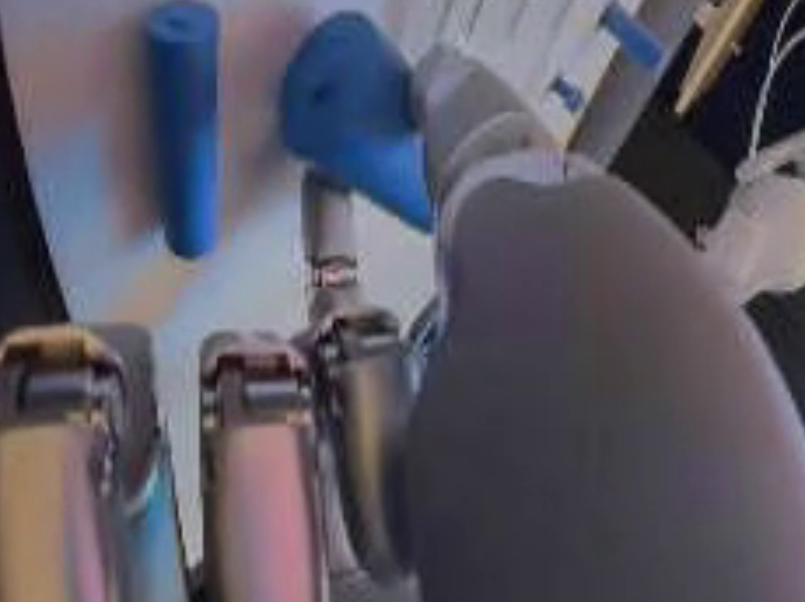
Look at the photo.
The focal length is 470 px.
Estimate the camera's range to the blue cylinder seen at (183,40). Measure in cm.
It's 7.4 cm away.
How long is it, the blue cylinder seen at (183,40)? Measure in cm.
Approximately 4.9 cm.
